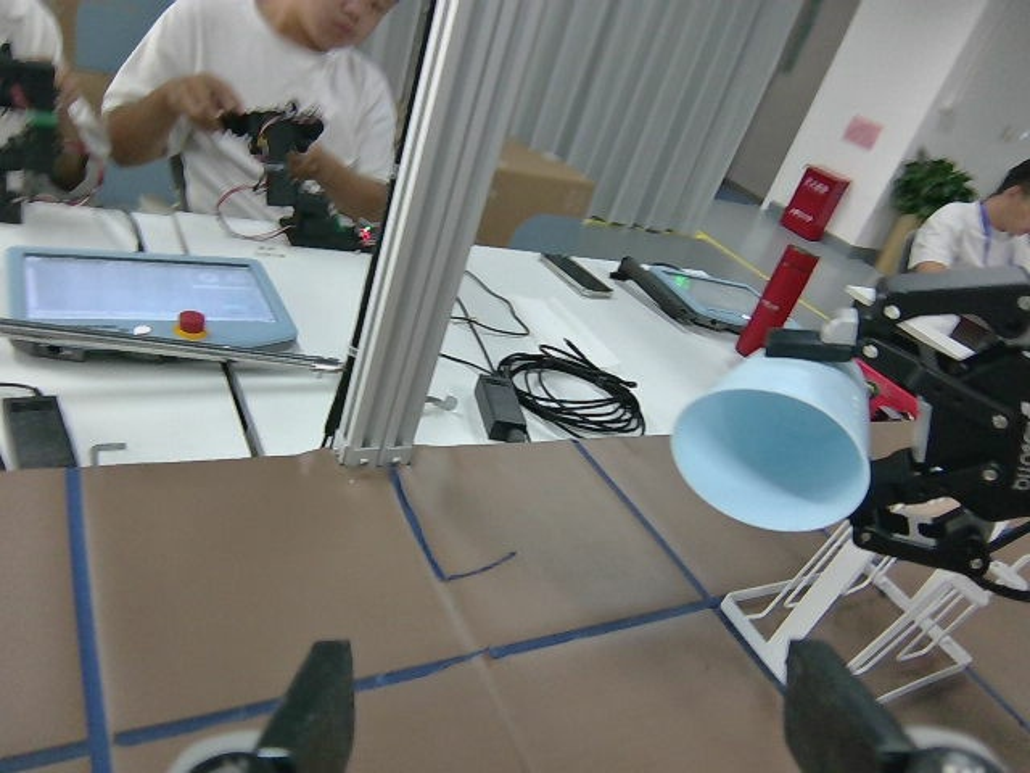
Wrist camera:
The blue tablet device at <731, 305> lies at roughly 155 cm from the camera.
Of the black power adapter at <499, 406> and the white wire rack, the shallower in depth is the white wire rack.
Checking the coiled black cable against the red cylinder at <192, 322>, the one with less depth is the red cylinder.
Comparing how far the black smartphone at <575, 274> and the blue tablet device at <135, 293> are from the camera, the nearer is the blue tablet device.
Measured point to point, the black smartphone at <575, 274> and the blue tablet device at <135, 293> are 83 cm apart.
